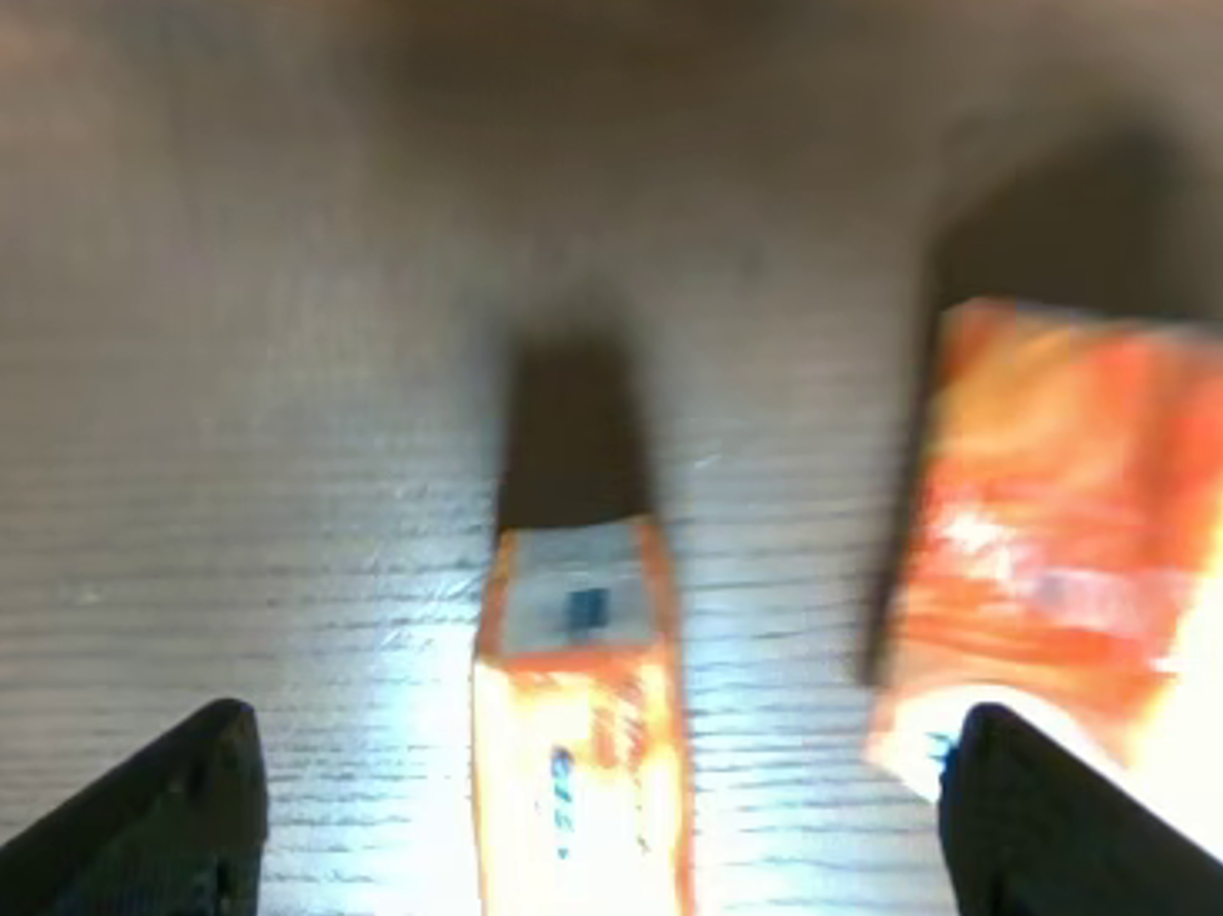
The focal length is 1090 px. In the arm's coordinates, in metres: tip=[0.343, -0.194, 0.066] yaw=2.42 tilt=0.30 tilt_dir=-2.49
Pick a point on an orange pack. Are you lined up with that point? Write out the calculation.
Orange pack: pixel (583, 767)
Spot straight below the gripper: (570, 621)
Error right in the image ~ 0.001 m
Error up in the image ~ -0.015 m
Image right, in the arm's axes = (cos(yaw), sin(yaw)) = (cos(2.42), sin(2.42)) = (-0.751, 0.661)
Image up, in the arm's axes = (-sin(yaw), cos(yaw)) = (-0.661, -0.751)
Move = error right * image right + error up * image up = 0.001 * (-0.751, 0.661) + (-0.015) * (-0.661, -0.751) = (0.009, 0.012) m
Goal = tip + move = (0.343, -0.194) + (0.009, 0.012) = (0.352, -0.182) m
Distance to move = sqrt(0.009**2 + 0.012**2) = 0.015 m
Lined up (within 0.02 m)? 0.015 < 0.02, so yes
